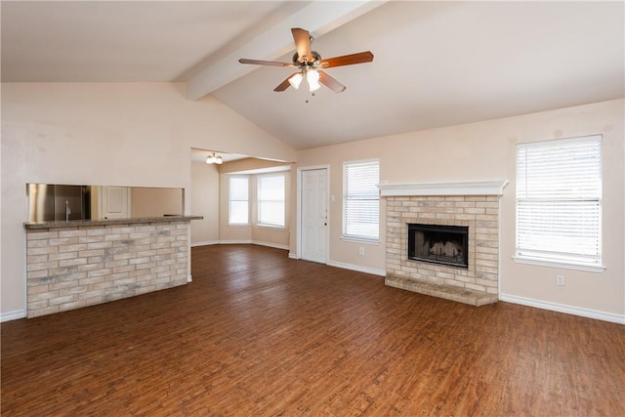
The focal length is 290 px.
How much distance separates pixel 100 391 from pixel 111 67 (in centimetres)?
343

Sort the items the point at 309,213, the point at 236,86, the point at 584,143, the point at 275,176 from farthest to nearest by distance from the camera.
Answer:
the point at 275,176 → the point at 309,213 → the point at 236,86 → the point at 584,143

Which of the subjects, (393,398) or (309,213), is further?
(309,213)

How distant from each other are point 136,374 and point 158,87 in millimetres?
3987

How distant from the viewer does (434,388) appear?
86.0 inches

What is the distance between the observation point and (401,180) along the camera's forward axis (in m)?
5.16

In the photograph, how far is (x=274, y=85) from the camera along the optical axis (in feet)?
14.5

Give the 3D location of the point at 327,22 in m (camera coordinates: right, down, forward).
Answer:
(0.14, -1.67, 2.64)

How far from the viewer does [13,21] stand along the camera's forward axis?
2.25 m

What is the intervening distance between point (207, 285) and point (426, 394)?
3693 mm

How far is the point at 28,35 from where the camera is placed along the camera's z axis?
2.48m

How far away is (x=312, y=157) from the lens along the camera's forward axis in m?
6.59

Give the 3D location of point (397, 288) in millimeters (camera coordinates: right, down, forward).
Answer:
(1365, 1279, 4676)

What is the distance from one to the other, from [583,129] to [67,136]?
6.49m

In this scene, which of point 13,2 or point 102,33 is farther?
point 102,33

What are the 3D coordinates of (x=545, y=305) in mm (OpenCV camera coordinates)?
(3040, 1262, 3820)

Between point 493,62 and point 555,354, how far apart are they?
2.99 meters

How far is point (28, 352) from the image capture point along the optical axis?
2.67m

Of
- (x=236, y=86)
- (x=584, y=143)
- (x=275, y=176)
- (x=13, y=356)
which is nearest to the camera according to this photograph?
(x=13, y=356)

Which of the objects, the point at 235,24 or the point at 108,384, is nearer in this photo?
the point at 108,384

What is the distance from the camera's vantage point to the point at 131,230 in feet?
14.1

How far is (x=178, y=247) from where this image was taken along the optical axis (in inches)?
189

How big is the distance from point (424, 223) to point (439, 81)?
84.8 inches
